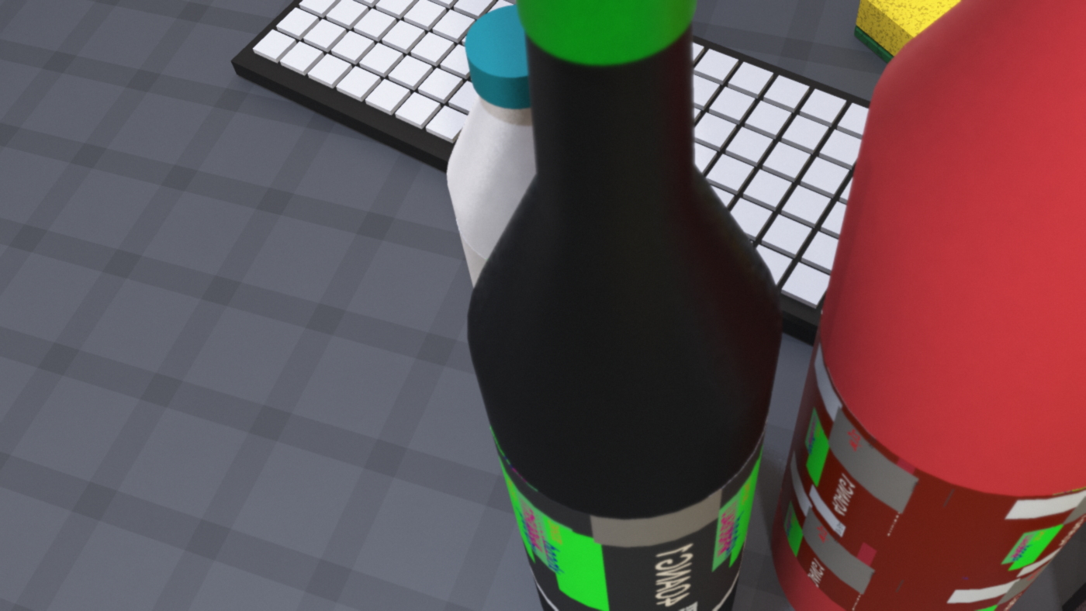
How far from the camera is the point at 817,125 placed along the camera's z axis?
0.51 m

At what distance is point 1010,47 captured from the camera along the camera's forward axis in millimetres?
194

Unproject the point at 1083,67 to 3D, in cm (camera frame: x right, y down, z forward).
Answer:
(9.0, -4.0, 18.3)

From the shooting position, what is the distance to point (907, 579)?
0.32 metres

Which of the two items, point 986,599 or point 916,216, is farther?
point 986,599

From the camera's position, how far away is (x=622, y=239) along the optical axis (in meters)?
0.21

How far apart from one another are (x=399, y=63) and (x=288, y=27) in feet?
0.23

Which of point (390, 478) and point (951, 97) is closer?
point (951, 97)

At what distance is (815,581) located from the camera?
1.215 feet

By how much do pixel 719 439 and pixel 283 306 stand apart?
11.83 inches

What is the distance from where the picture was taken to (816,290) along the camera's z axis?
46.3cm

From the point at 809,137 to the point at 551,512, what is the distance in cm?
28.5

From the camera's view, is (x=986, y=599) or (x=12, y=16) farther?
(x=12, y=16)

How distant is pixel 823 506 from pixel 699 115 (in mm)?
248

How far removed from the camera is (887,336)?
243 millimetres

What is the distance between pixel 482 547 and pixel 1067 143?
0.29 metres

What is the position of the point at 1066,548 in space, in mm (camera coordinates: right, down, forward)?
(196, 91, 411)

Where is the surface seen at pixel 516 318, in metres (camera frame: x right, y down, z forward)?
(-0.006, 0.003, 0.238)

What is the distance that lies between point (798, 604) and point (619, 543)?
0.462 feet

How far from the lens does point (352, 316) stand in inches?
19.57

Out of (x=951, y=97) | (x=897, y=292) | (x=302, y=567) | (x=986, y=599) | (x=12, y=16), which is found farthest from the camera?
(x=12, y=16)

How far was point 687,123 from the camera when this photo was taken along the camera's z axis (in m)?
0.20

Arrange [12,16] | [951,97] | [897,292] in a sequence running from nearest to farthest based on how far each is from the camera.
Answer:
[951,97] → [897,292] → [12,16]
